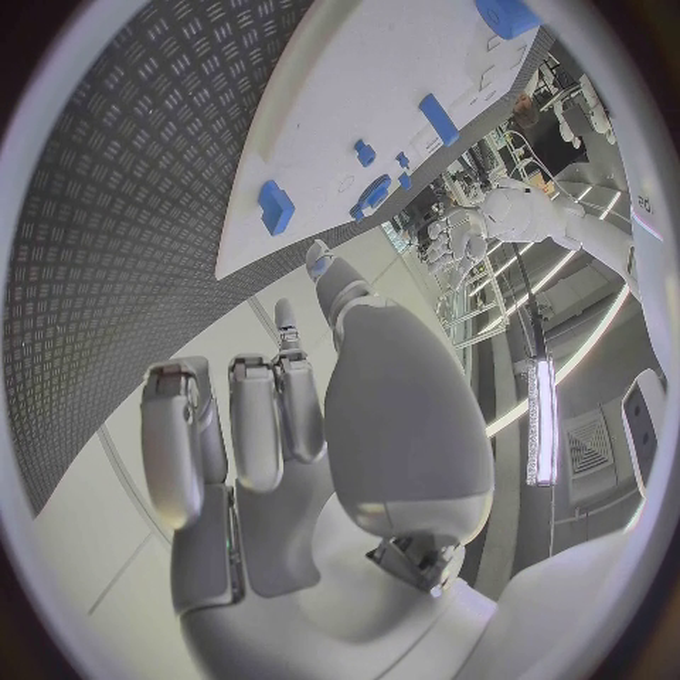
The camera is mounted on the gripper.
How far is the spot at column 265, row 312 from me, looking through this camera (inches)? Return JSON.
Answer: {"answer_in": 37.7}
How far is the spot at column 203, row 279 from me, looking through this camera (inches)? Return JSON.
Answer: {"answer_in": 6.1}
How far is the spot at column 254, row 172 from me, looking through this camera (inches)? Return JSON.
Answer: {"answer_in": 3.7}
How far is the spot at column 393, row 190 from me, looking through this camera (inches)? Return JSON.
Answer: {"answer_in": 14.6}
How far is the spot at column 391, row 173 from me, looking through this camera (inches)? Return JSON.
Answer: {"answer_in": 10.4}
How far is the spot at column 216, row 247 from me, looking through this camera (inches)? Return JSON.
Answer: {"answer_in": 5.3}
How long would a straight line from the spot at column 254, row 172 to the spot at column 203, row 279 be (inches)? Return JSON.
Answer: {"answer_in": 4.1}
